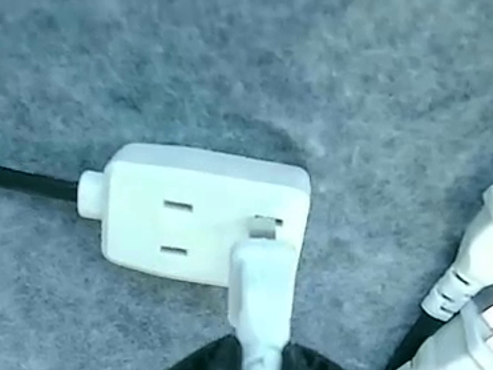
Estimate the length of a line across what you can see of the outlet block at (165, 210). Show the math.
Physical span ≈ 5.4 cm
Edges: (77, 194), (303, 235)
Span in pixels = √((303 - 77)² + (235 - 194)²) = 230 px
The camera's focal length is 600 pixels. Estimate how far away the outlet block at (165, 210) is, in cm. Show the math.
Depth = focal length · physical span / span in pixels = 600 · 5.4 / 230 = 14.1 cm
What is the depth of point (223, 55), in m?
0.143
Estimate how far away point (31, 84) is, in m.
0.146
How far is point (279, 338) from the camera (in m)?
0.129
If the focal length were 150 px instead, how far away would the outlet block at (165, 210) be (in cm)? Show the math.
Depth = focal length · physical span / span in pixels = 150 · 5.4 / 230 = 3.5 cm
